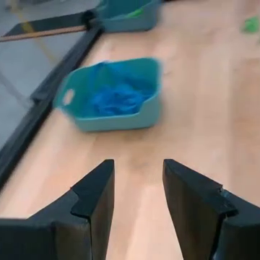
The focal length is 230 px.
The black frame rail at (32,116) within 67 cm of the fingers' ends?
yes
